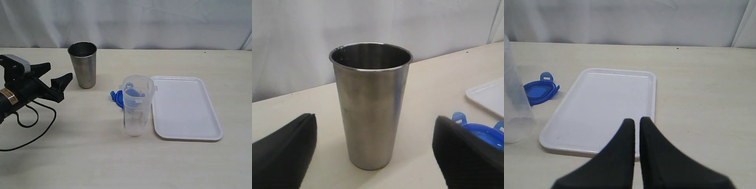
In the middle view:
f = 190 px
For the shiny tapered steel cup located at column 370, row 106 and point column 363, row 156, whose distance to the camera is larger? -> That's point column 363, row 156.
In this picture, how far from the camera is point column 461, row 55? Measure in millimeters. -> The camera is 626 millimeters from point column 461, row 55.
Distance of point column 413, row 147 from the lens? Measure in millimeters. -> The camera is 283 millimeters from point column 413, row 147.
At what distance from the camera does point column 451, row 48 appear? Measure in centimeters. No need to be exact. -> 66 centimeters or so.
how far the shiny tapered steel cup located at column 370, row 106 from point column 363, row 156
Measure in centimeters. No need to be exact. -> It's about 8 centimeters.
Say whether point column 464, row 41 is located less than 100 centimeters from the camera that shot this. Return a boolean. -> true
